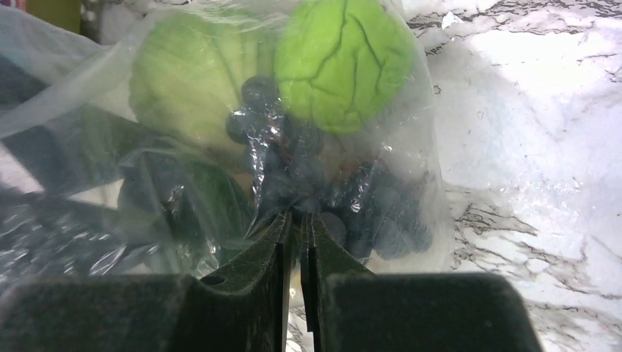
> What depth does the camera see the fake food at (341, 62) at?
approx. 5.9 inches
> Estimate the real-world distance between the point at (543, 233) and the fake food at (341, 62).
approx. 5.9 inches
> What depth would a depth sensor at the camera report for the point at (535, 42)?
approx. 6.3 inches
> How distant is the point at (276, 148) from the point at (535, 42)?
approx. 5.6 inches
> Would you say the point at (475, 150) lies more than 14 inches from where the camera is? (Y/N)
N
